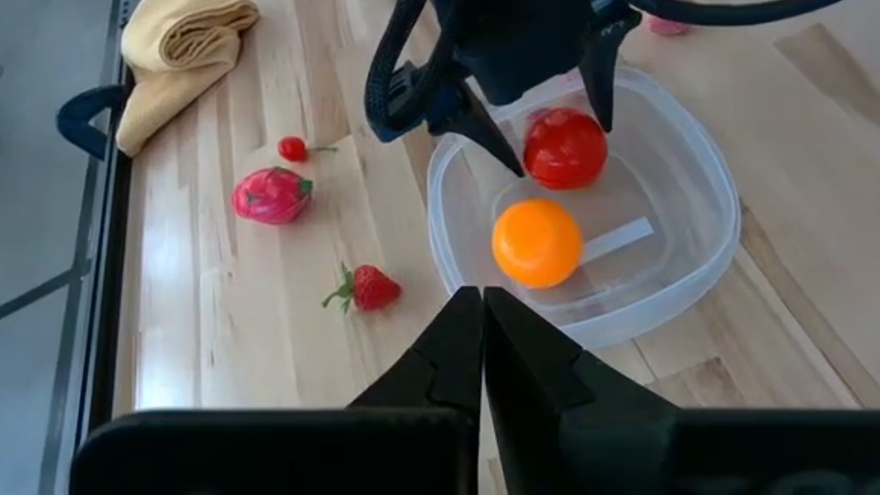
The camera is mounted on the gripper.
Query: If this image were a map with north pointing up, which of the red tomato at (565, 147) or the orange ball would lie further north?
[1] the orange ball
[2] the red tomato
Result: 2
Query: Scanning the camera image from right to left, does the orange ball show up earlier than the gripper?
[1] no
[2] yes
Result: 2
